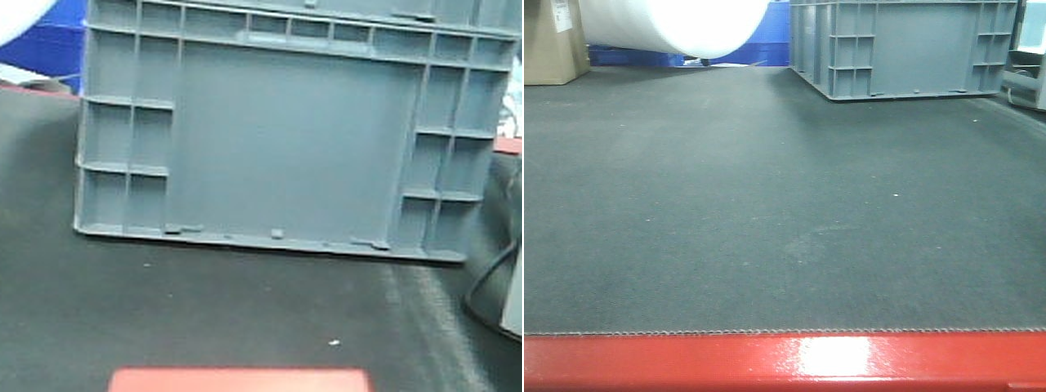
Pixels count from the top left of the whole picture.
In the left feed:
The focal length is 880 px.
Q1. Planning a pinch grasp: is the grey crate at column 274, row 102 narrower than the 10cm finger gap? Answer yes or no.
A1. no

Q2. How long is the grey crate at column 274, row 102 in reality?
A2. around 38.2cm

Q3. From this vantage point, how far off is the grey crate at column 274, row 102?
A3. 81.1cm, roughly.

